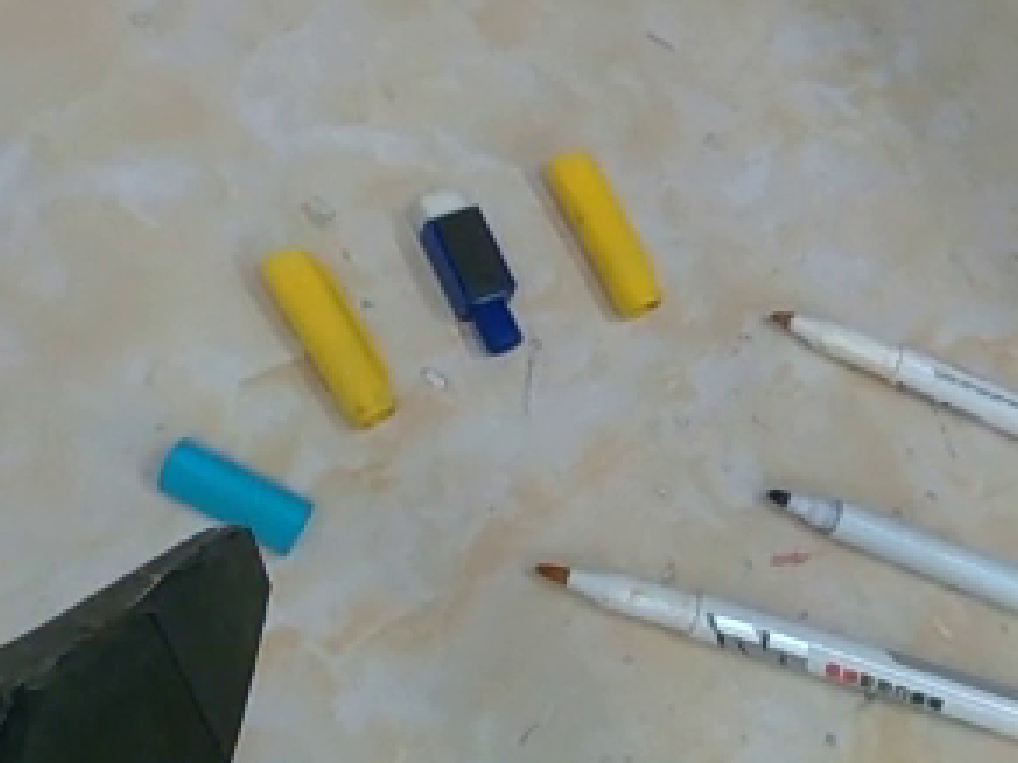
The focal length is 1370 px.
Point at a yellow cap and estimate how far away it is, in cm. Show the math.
Position in the image: (309, 295)
Edge pixels: (284, 253), (383, 418)
Apparent span = sqrt((383 - 284)^2 + (418 - 253)^2) = 192 px
Real span: about 4.2 cm
Distance from the camera = focal length * real span / apparent span = 1370 * 4.2 / 192 = 30.0 cm
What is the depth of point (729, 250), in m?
0.345
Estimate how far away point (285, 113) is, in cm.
31.9
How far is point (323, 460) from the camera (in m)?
0.293
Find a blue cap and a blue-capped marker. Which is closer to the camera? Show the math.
Blue cap: at (201, 477), depth: about 27.4 cm
Blue-capped marker: at (456, 236), depth: about 30.8 cm
Compare the depths: 27.4 < 30.8
Closer to the camera: blue cap
